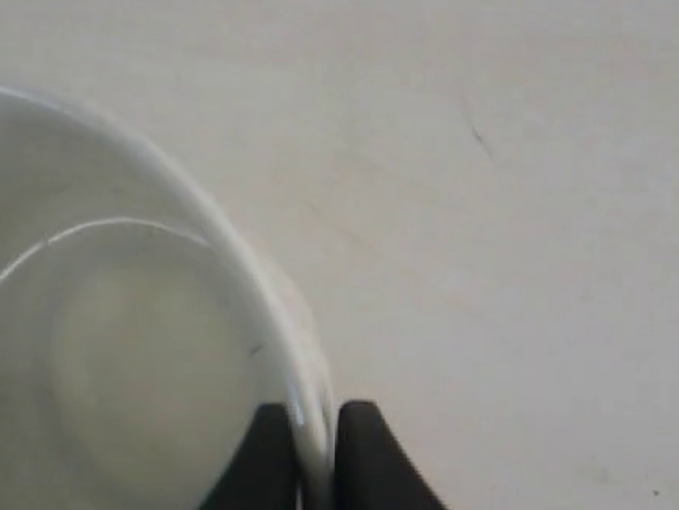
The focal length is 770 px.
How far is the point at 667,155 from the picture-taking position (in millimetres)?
207

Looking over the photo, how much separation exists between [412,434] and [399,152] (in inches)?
3.28

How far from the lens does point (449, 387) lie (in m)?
0.227

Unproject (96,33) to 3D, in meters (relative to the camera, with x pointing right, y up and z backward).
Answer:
(-0.077, 0.070, -0.244)

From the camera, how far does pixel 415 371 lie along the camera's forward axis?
0.228 m

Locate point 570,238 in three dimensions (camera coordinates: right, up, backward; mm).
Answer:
(64, 5, -215)

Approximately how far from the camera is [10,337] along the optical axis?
0.165m

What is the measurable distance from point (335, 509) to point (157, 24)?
0.183 metres

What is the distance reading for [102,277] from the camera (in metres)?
0.162

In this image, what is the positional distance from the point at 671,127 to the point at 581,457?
0.306 ft

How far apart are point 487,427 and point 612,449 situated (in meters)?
0.034

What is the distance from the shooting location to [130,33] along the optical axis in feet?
0.790

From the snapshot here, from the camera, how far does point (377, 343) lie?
23.0 cm

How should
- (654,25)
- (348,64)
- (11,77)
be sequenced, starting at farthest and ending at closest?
(11,77) → (348,64) → (654,25)

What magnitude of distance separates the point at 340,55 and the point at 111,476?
0.131 metres

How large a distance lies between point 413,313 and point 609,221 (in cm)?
6.0

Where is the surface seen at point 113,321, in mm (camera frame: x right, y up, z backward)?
(-48, -14, -162)

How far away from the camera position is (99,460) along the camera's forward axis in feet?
0.536

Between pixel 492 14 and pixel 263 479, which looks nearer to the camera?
pixel 263 479

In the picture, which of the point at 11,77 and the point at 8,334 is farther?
the point at 11,77

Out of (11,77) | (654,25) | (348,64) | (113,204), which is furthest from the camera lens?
(11,77)

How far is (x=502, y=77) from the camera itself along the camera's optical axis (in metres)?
0.215
